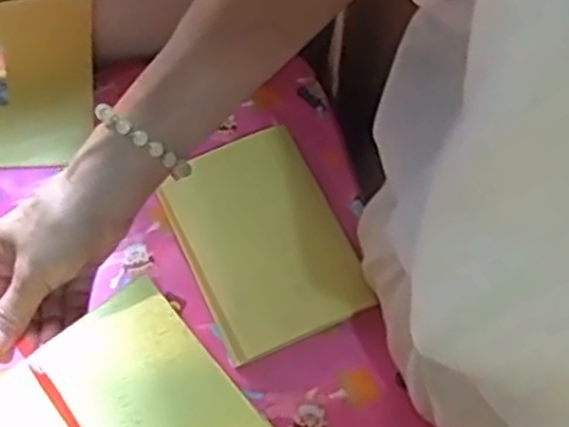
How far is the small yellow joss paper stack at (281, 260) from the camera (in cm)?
60.7
